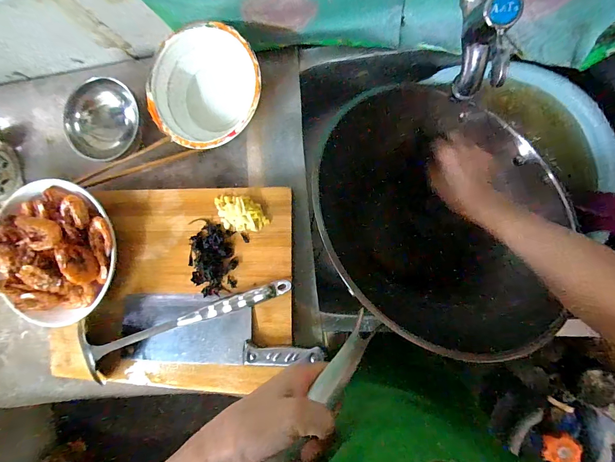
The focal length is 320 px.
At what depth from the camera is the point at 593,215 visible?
0.424m

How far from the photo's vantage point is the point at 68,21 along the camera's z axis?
0.413 m

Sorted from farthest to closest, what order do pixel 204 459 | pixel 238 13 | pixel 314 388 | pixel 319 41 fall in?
pixel 319 41 > pixel 238 13 > pixel 314 388 > pixel 204 459

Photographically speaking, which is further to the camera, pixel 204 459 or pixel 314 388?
pixel 314 388

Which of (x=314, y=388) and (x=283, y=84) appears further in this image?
(x=283, y=84)

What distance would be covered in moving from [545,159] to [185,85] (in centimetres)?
51.6

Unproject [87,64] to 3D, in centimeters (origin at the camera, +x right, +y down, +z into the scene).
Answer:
(-35.0, -26.4, 51.0)

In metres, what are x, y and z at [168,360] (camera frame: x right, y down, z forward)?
(-0.192, 0.179, 0.444)

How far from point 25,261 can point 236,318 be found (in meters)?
0.295

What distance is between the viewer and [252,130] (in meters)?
0.459

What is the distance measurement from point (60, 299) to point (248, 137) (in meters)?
0.354

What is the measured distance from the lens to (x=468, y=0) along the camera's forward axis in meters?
0.227

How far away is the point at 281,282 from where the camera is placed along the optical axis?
420mm

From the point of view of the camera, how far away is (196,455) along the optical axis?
0.723 feet

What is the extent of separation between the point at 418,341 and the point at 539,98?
0.375 meters

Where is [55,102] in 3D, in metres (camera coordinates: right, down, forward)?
(-0.411, -0.208, 0.521)

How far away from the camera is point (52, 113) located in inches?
20.57

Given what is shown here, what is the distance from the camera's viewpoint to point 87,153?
0.453 meters

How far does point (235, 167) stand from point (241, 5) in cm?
19.5

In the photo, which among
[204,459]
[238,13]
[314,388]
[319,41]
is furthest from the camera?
[319,41]

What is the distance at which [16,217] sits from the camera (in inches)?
17.56

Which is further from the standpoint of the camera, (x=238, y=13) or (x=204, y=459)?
(x=238, y=13)

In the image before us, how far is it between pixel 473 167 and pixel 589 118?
168 mm
